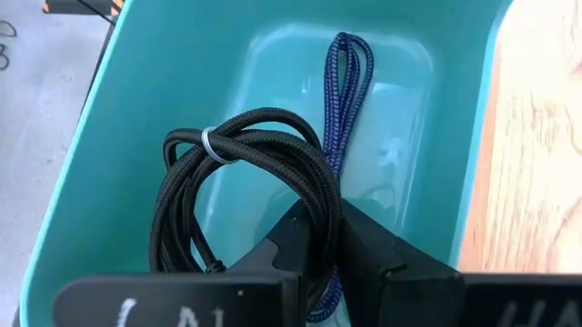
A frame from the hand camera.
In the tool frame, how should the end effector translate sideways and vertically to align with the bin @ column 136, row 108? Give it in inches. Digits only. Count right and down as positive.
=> -3.0, -1.4
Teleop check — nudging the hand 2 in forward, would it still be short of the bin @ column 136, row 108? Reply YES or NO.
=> NO
